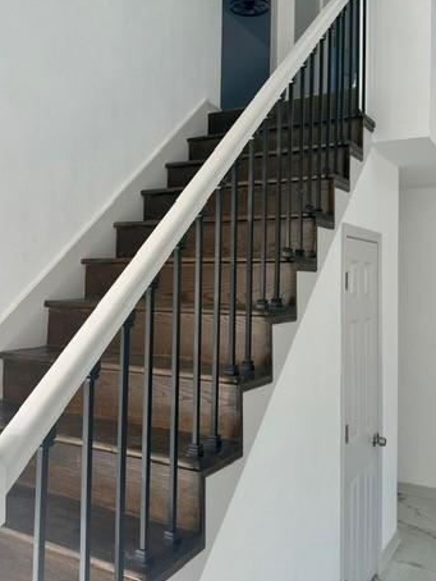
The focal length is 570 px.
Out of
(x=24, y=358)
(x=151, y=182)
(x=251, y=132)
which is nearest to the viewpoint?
(x=251, y=132)

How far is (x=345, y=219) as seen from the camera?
2.64 meters

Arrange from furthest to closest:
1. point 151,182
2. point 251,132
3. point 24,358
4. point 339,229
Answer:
point 151,182, point 339,229, point 24,358, point 251,132

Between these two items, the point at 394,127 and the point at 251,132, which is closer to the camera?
the point at 251,132

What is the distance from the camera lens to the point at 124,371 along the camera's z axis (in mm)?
1232

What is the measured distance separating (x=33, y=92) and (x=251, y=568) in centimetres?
197

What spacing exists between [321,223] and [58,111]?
4.07ft

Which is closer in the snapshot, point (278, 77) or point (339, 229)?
point (278, 77)

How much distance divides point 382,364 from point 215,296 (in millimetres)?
1976

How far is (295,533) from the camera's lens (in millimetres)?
2251

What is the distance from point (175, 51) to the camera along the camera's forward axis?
322 centimetres

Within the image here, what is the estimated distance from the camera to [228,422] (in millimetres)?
1792

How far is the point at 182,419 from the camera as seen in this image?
1886 mm

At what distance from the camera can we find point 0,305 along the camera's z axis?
7.36ft

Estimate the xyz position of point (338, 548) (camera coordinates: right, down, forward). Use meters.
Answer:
(0.54, 1.15, 2.68)

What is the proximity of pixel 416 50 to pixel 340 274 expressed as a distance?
1162 millimetres

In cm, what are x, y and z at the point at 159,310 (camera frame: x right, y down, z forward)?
(-23, 8, 224)

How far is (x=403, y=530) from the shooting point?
13.0 feet

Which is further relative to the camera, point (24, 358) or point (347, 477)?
point (347, 477)

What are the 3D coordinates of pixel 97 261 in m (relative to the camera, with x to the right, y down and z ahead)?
(-0.55, -0.13, 2.57)

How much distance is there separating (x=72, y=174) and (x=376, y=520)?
245 cm

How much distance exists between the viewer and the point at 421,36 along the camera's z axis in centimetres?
271

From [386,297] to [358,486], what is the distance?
1063 mm
